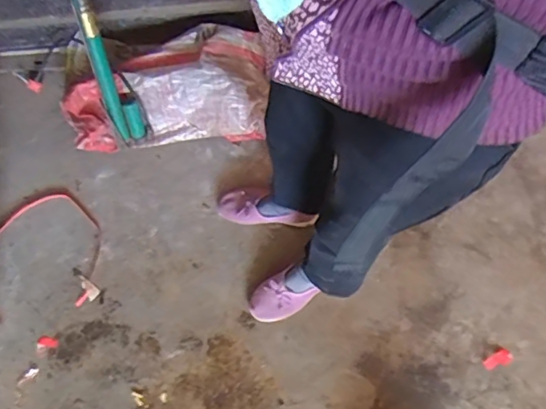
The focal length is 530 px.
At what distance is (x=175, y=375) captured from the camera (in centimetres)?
110.5

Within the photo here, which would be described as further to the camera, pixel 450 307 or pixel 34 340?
pixel 450 307

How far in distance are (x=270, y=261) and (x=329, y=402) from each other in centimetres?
31.9

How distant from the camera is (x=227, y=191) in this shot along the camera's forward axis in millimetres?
1275

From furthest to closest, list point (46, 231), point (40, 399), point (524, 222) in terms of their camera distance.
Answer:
point (524, 222), point (46, 231), point (40, 399)

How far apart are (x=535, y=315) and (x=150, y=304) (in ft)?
2.79

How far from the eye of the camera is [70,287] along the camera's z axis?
114.6cm

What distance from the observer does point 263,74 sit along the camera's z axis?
132.6 centimetres

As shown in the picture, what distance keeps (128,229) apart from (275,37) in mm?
838

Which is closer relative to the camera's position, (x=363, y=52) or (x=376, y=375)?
(x=363, y=52)

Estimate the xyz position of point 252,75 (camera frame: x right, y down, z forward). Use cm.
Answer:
(-5.2, -31.6, 129.2)

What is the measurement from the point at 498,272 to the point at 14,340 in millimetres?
1080

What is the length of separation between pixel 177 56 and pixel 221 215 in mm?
388

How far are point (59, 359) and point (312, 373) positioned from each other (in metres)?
0.53

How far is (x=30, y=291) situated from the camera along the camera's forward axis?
3.636ft

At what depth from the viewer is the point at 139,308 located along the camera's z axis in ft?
3.76

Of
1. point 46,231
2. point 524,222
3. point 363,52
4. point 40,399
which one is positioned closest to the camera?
point 363,52

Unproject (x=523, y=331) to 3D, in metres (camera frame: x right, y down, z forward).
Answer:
(0.542, 0.277, 1.226)

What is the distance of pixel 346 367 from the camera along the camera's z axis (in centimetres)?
115.5

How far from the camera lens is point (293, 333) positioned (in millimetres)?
1170

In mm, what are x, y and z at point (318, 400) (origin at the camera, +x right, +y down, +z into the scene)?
(90, 406, 1125)

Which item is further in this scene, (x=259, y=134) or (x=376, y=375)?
(x=259, y=134)

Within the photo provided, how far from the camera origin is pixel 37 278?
1.11 meters
